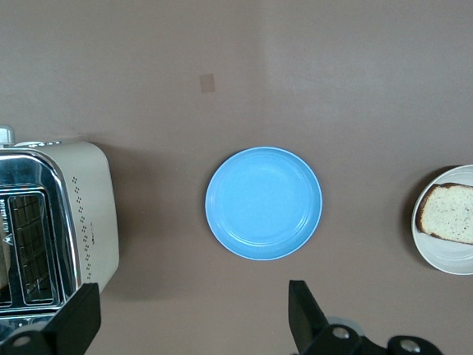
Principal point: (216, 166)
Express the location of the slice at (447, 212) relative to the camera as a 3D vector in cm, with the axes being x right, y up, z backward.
[40.3, -8.1, -55.2]
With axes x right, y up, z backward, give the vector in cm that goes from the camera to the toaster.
[-19.7, -2.7, -37.6]
